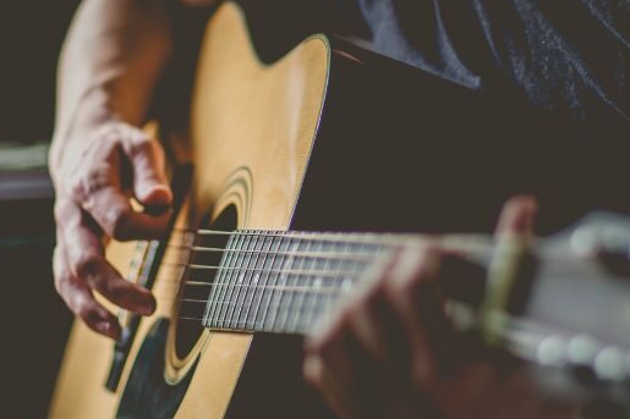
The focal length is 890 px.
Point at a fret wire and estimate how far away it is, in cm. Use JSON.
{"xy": [272, 281], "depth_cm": 47.6}
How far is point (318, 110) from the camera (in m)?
0.53
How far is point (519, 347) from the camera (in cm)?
34.8
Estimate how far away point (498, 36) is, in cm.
60.3
